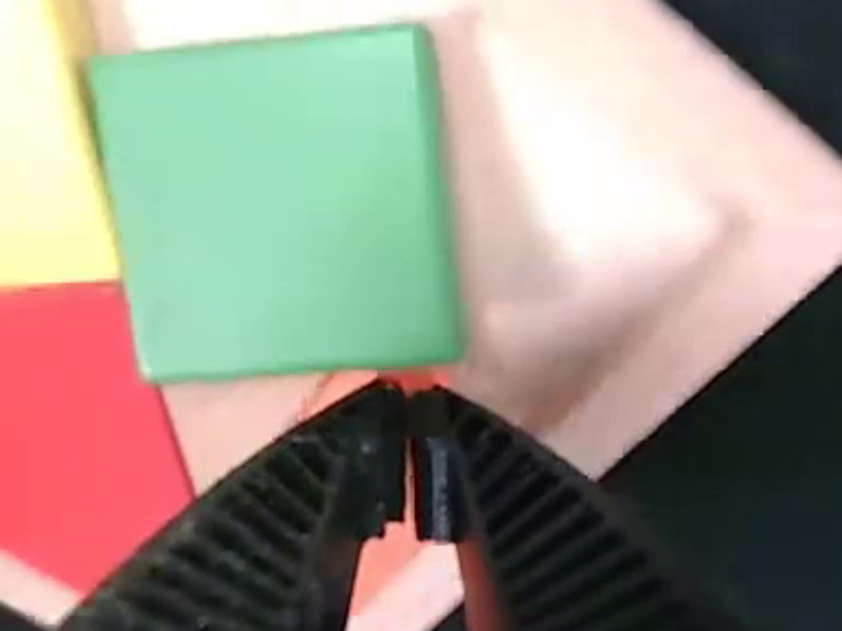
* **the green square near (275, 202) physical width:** 4.0 cm
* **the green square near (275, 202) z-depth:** 11.6 cm
